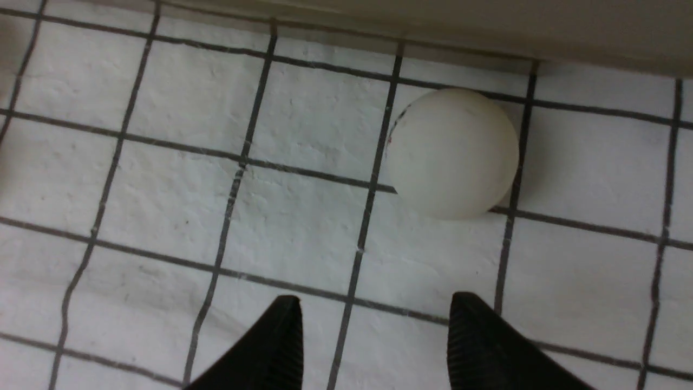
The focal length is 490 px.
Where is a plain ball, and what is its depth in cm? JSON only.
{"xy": [453, 150], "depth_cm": 13.8}
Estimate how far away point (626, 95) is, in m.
0.17
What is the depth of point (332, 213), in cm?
17.3
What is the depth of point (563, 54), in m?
0.09
